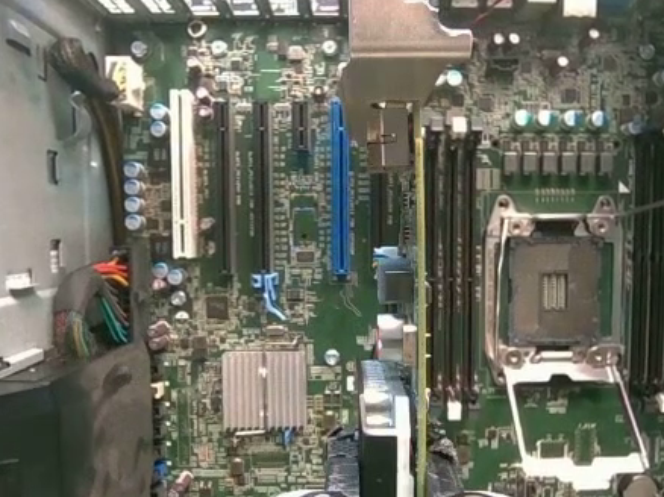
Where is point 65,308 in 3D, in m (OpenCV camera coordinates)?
(-0.113, 0.026, 0.257)

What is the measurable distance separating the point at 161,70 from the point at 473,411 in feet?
0.80

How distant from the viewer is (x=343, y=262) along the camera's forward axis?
318mm

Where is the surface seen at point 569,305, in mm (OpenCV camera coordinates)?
(130, 31, 319)

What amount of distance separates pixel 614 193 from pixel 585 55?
7.6 centimetres

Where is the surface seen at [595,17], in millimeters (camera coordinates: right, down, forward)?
(140, -123, 314)

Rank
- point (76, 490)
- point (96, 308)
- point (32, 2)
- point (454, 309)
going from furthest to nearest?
1. point (454, 309)
2. point (96, 308)
3. point (32, 2)
4. point (76, 490)

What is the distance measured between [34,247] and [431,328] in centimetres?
19.4

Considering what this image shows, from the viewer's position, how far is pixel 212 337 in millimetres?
324

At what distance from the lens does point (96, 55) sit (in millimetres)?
310

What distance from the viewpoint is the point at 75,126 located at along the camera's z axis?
0.29m

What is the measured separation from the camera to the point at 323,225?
323 millimetres

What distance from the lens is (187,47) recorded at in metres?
0.32

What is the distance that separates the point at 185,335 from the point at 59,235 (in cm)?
8.7

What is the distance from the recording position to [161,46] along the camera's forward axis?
32.2 centimetres

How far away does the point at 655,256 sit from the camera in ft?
1.04

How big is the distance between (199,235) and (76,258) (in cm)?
6.2

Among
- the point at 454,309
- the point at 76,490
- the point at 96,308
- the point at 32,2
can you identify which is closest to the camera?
the point at 76,490

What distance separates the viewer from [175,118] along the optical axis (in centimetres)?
31.1

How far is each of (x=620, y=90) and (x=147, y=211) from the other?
0.26 m

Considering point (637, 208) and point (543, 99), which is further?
point (543, 99)

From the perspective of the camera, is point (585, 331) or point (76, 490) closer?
point (76, 490)

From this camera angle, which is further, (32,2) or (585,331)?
(585,331)
